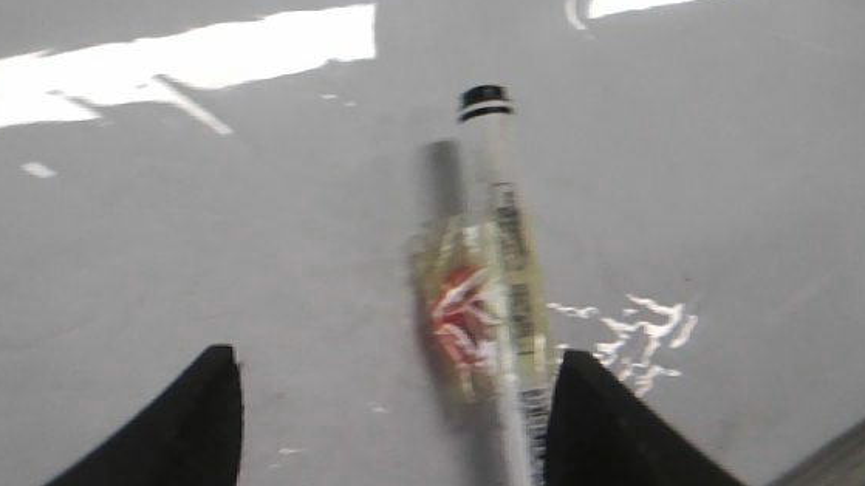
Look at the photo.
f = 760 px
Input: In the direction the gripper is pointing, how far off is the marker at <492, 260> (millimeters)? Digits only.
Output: 72
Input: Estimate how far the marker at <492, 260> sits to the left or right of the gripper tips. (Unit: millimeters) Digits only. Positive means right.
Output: 24
